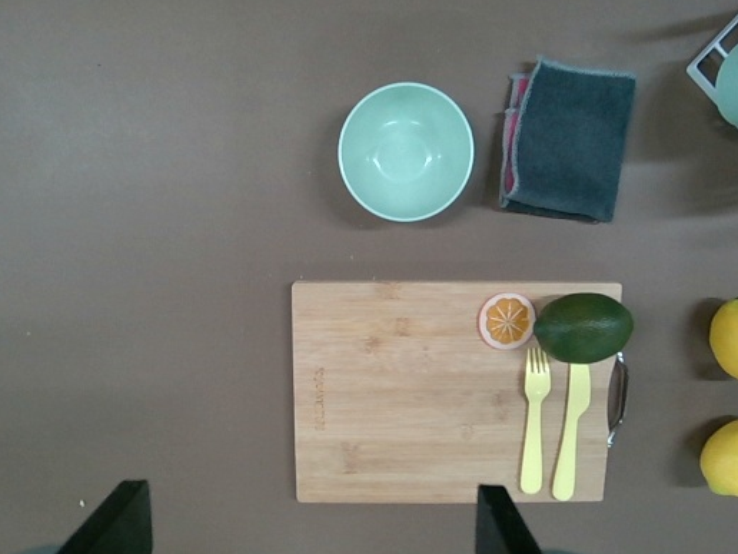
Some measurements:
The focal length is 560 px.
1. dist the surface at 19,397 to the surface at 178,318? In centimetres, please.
about 19.7 centimetres
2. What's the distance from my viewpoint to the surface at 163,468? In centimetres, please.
about 59.1 centimetres
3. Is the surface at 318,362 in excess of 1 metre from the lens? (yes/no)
no
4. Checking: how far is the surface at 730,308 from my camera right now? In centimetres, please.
about 54.7 centimetres
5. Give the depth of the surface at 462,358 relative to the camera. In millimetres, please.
about 565 millimetres
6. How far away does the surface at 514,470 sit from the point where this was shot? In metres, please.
about 0.586 metres
